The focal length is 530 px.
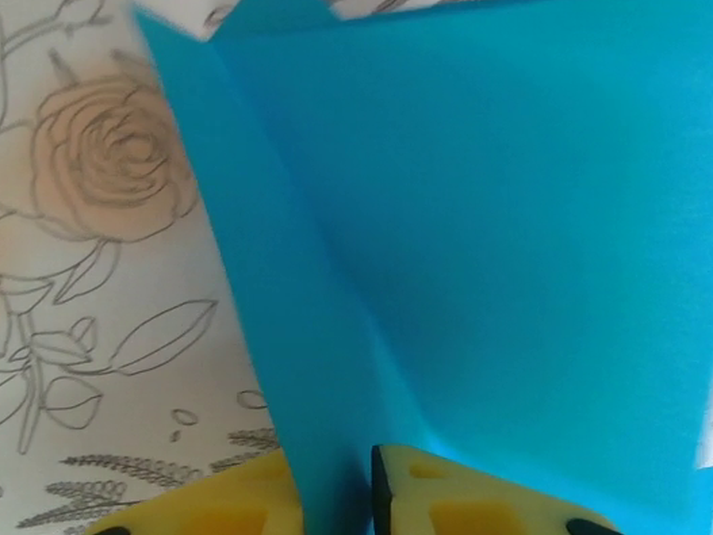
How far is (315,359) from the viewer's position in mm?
91

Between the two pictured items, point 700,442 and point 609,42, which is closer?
point 609,42

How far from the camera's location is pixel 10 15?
77mm

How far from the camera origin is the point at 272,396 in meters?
0.083

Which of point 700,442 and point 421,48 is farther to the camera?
point 700,442

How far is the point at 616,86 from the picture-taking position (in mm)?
108

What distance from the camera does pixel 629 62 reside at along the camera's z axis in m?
0.109

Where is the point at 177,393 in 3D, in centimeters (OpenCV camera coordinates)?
(-3.2, 2.3, 9.3)

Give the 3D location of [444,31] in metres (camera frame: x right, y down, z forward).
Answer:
(0.016, -0.042, 0.096)

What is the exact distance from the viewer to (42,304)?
0.085 meters

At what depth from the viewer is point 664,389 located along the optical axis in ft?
0.418

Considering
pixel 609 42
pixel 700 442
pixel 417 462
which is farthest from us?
pixel 700 442

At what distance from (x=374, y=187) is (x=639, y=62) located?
62mm

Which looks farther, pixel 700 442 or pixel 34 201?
pixel 700 442

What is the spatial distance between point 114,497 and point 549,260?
0.096m

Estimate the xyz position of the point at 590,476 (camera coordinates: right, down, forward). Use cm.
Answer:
(5.6, 5.0, 12.6)

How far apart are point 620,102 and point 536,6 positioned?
0.027 meters

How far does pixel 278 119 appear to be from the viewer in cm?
9.2

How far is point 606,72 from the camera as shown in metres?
0.107

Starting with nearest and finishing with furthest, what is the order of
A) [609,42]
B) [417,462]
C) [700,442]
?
[417,462] → [609,42] → [700,442]

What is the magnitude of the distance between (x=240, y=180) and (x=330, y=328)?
0.101ft

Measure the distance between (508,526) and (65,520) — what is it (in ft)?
0.251

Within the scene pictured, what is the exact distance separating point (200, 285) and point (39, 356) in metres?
0.029
